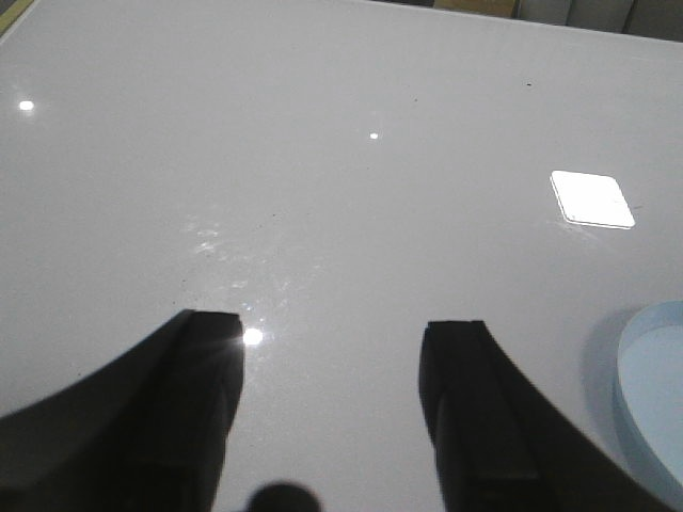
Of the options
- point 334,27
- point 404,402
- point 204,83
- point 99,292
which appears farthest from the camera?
point 334,27

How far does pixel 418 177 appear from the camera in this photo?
20.39 inches

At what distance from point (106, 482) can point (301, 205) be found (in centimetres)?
40.4

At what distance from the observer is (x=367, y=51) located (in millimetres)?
672

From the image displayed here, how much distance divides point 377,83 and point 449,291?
30.4 centimetres

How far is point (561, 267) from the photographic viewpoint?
1.507ft

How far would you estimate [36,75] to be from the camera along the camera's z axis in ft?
1.81

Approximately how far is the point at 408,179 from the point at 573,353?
0.702 ft

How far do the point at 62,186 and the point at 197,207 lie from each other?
0.12 meters

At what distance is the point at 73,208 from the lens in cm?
43.5

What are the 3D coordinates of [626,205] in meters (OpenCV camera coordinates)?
(0.284, -0.027, 0.527)

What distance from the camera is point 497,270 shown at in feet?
1.47

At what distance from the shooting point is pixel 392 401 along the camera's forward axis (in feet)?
1.17

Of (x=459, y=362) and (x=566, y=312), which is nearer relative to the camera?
(x=459, y=362)

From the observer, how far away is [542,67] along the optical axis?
70.0 centimetres

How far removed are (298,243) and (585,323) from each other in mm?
240

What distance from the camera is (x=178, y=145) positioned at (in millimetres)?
505

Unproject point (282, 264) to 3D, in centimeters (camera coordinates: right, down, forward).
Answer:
(-4.9, 2.6, 42.3)

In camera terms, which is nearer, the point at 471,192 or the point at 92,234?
the point at 92,234

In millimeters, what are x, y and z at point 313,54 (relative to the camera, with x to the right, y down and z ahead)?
(-36, -219, 649)

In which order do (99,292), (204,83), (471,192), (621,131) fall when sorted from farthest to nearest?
(621,131) > (204,83) > (471,192) > (99,292)

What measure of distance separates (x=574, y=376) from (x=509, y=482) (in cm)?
35.8

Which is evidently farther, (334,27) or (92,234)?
(334,27)
